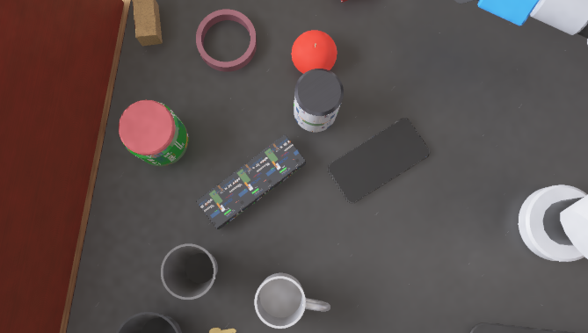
* **viewer distance to the cup near column 188, row 271:** 86.8 cm
* **the mug near column 284, row 301 depth from viewpoint:** 86.3 cm
* **range to point column 19, row 6:** 102.1 cm
* **the box near column 147, row 20 depth (from camera):** 88.0 cm
* **sensor-to-point column 541, row 27 distance:** 92.7 cm
* **point column 298, row 49 camera distance:** 86.2 cm
